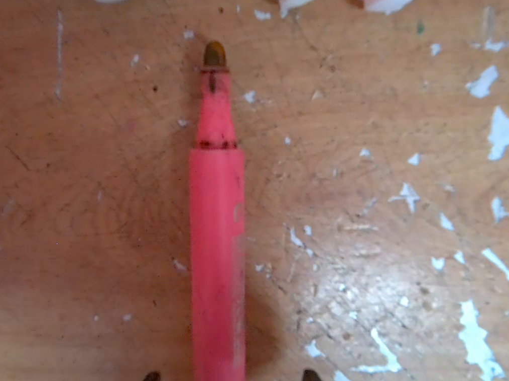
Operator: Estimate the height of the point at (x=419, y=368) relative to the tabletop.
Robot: 0.0 cm
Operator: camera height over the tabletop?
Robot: 10.1 cm
